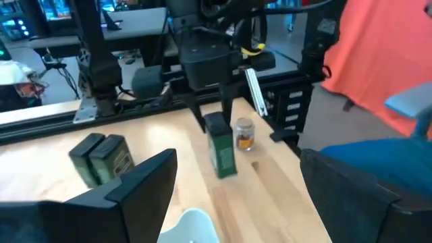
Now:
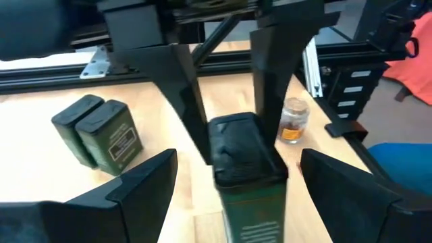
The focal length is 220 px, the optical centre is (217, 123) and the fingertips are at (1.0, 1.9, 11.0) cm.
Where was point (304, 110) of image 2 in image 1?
[250, 125]
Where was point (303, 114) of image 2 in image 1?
[250, 128]
